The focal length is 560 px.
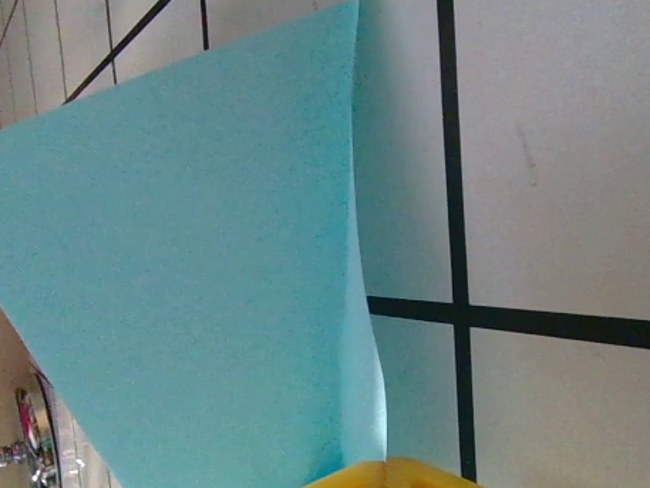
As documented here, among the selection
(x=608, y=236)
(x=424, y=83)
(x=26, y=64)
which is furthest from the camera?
(x=26, y=64)

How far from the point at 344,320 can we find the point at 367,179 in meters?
0.031

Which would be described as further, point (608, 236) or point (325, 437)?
point (325, 437)

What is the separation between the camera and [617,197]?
0.246 feet

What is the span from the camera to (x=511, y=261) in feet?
0.297

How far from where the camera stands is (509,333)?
92 mm

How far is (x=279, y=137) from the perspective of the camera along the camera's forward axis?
0.116m

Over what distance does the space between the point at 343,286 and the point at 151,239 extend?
0.131 ft

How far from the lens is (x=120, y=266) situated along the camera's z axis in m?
0.111

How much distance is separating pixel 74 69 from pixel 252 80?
0.817 ft

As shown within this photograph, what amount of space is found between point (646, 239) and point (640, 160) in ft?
0.035

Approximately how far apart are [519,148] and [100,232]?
77mm

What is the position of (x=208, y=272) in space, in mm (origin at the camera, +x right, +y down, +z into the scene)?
(-23, 6, 115)

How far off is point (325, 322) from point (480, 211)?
0.143ft

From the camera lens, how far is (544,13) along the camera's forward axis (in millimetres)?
83

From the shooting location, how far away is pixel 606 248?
77 millimetres

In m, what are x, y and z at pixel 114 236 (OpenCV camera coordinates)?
(-0.040, -0.001, 0.110)

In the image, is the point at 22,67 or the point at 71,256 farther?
the point at 22,67

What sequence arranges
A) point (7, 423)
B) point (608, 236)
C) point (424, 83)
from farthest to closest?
1. point (7, 423)
2. point (424, 83)
3. point (608, 236)

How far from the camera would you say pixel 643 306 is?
72mm

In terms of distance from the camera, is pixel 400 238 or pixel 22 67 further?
pixel 22 67

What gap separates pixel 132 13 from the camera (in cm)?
23.5

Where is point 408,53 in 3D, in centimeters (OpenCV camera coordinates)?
(1.6, -3.6, 10.7)
